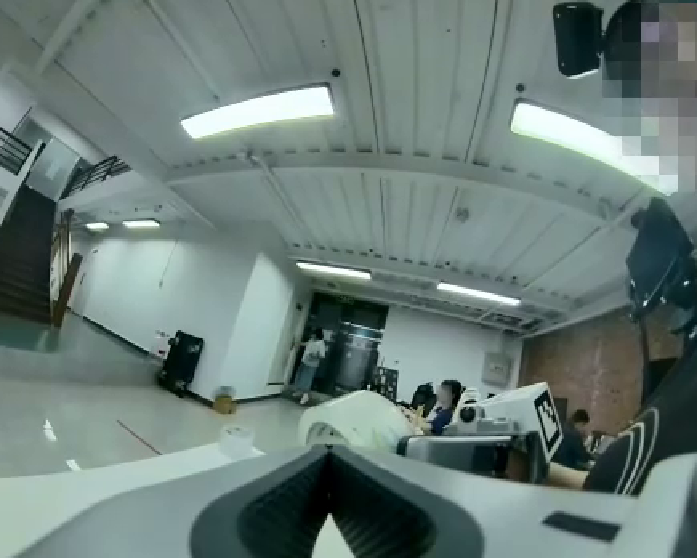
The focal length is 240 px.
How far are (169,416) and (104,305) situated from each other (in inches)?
129.72

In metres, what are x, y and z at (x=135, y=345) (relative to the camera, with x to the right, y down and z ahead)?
(-3.395, 0.924, 2.918)

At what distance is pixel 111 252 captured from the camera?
373.9 cm

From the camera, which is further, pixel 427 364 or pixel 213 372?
pixel 427 364

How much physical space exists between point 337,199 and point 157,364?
3.105 metres

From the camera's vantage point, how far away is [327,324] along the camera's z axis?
14.493 feet

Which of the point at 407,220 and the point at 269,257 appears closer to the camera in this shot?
the point at 407,220

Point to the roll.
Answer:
[359, 424]

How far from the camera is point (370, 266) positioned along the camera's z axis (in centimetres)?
356.2

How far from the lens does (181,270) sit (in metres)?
3.252

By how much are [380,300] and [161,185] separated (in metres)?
3.746

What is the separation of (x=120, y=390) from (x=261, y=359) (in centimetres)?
200.9

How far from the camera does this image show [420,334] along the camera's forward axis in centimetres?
423.1

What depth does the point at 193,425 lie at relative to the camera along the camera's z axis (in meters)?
1.822

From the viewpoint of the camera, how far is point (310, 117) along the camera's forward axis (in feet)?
4.209

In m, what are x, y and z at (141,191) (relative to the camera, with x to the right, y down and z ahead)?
(-2.920, -1.405, 2.793)

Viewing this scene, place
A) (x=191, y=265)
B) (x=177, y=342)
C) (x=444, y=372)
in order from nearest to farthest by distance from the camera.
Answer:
(x=177, y=342) → (x=191, y=265) → (x=444, y=372)

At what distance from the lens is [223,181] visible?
100.44 inches
